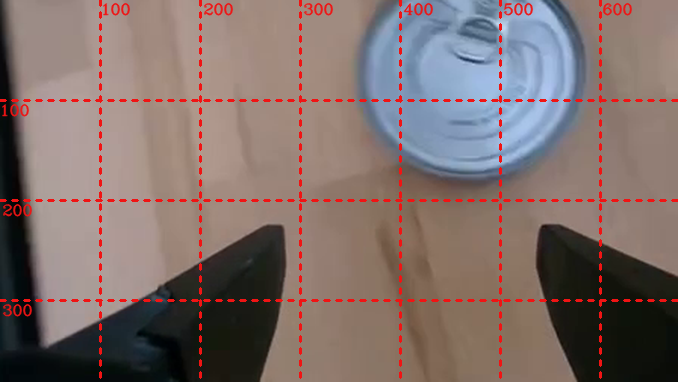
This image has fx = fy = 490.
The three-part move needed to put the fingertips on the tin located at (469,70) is 2.8 centimetres to the right, 2.3 centimetres up and 9.5 centimetres forward.
